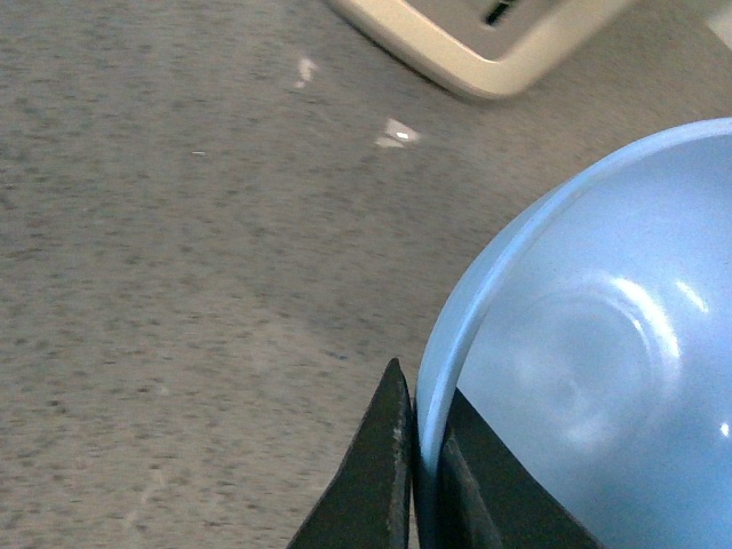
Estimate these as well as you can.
The spot at (364, 29) — depth (cm)? Return JSON. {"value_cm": 24.0}
From this vantage point, how far off is the spot at (63, 95) (cm)? Return JSON. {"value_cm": 20.6}
What's the distance to the spot at (124, 251) from the camera position (cm)? Return JSON. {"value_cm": 19.7}
Please tell me the depth of the spot at (670, 343) as seen from the camera. Report lengths in cm. Return JSON. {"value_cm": 14.1}
Where along the depth axis is the spot at (278, 21), counting from the camera (cm)? Return JSON. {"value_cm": 25.7}
